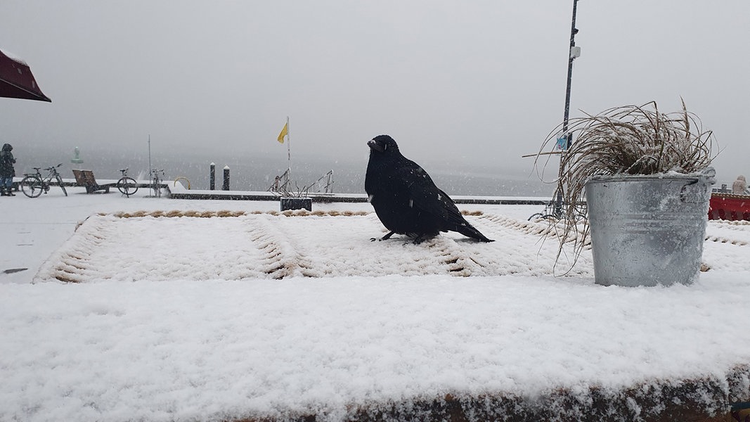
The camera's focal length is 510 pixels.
is the bucket of snow-dusted metal located at (x=649, y=226) over 30 centimeters wide
A) Yes
B) No
B

How much is the width of the black crow?
A) 34.4 centimeters
B) 68.1 centimeters
C) 17.4 centimeters
C

how far apart the black crow located at (x=410, y=197) and the bucket of snow-dusted metal located at (x=649, y=226)
A) 45.2 centimeters
B) 24.6 centimeters
A

Checking: how far is the black crow from my camera right now?
A) 60.9 centimeters
B) 101.6 centimeters
B

